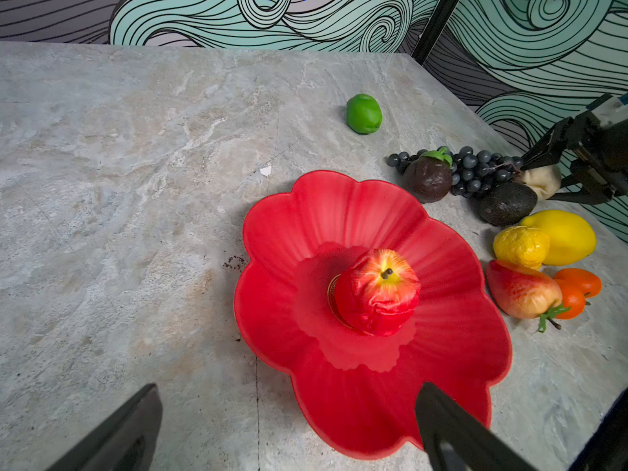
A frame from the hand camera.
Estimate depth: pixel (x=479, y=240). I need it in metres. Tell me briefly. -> Around 0.402 metres.
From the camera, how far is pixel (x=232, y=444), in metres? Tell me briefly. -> Its depth is about 0.186 metres.
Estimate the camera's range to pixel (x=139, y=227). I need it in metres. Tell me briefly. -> About 0.253 metres.
